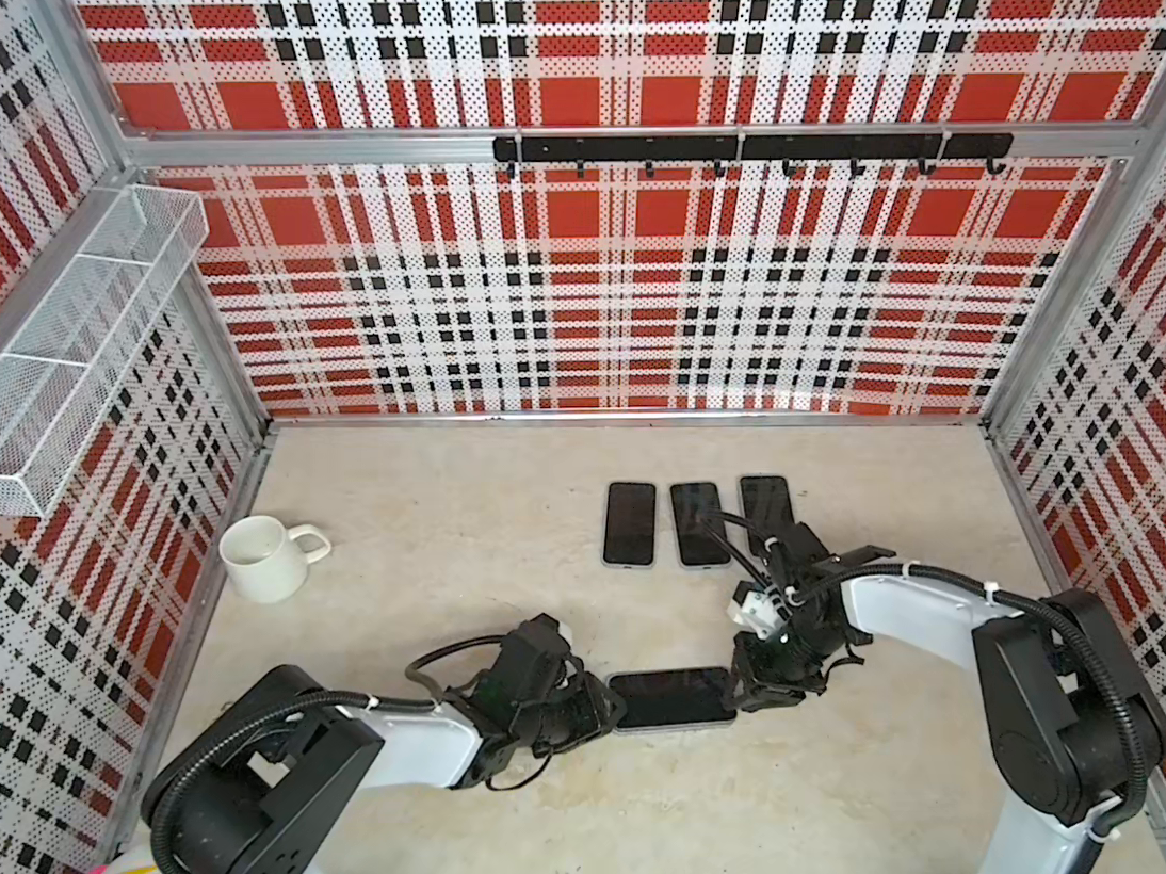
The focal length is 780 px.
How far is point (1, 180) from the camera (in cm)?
74.9
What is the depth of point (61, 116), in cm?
83.5
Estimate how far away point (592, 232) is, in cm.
103.1
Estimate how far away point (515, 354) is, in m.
1.200
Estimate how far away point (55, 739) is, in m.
0.815
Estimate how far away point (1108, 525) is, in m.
1.012
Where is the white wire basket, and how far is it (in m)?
(9, 440), 0.697 m
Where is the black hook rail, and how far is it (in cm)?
(925, 149), 89.8 cm
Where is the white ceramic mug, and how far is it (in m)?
(264, 560), 0.974 m
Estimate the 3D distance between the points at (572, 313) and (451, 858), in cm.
73.2
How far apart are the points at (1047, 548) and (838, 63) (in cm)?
73.0
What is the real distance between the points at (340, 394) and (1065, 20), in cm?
105.5
